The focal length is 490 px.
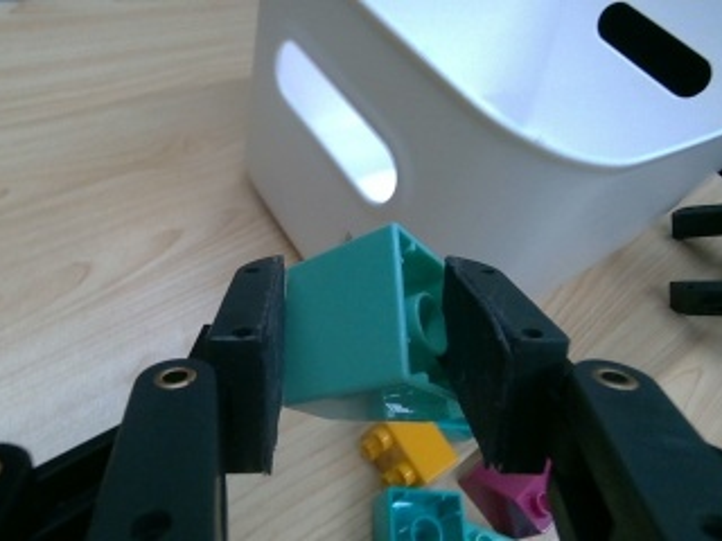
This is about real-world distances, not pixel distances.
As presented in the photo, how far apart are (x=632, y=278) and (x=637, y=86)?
0.419 feet

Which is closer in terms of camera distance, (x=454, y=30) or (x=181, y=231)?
(x=181, y=231)

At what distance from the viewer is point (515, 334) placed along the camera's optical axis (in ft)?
0.246

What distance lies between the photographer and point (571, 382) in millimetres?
72

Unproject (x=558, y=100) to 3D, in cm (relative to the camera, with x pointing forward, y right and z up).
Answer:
(38.0, 14.7, 12.8)

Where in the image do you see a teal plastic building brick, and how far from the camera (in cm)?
(357, 323), 9.3 cm

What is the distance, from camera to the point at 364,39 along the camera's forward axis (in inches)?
6.20

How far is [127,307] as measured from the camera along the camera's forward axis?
0.741 feet

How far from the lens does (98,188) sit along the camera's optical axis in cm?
25.8

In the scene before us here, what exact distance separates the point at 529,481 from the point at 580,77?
0.940 feet

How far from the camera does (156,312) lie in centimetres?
22.9

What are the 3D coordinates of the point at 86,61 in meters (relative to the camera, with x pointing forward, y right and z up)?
(0.312, -0.185, 0.141)

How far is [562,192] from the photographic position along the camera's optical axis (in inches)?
5.74

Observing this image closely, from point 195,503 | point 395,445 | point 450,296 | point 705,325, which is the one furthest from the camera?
point 705,325

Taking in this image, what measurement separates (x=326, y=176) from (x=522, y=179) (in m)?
0.091

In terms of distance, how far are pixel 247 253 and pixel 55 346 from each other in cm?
10.4

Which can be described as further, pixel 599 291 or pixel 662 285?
pixel 662 285

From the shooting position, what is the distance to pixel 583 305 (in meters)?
0.322
